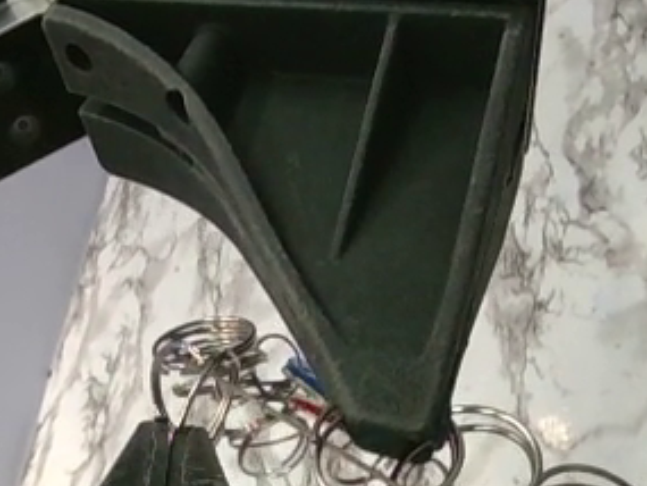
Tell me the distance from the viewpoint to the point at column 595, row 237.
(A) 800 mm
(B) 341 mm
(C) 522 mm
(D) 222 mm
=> (C) 522 mm
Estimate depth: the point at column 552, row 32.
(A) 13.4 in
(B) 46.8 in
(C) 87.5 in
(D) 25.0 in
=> (D) 25.0 in
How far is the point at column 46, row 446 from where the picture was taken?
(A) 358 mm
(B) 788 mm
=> (B) 788 mm
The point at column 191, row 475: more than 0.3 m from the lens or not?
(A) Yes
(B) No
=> (B) No
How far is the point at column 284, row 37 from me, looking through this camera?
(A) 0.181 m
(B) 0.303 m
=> (A) 0.181 m
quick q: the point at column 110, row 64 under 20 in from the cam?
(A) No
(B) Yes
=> (B) Yes
